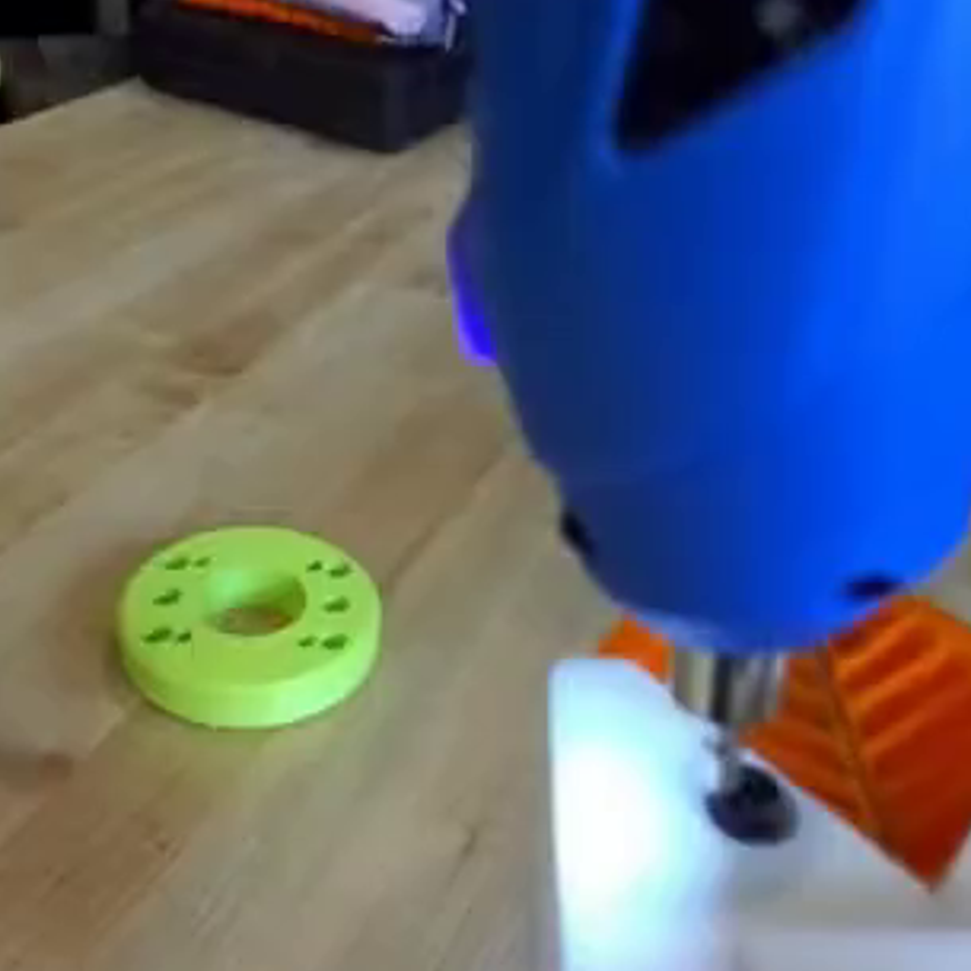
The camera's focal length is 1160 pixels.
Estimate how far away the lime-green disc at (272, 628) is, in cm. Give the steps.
True size ≈ 8.7 cm
Edges: (119, 628), (380, 628)
Size in pixels = 380 - 119 = 261 px
Depth = focal length * true size / size in pixels = 1160 * 8.7 / 261 = 38.7 cm
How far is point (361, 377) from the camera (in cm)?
57.9
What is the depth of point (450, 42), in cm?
82.6
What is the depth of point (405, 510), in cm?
49.3
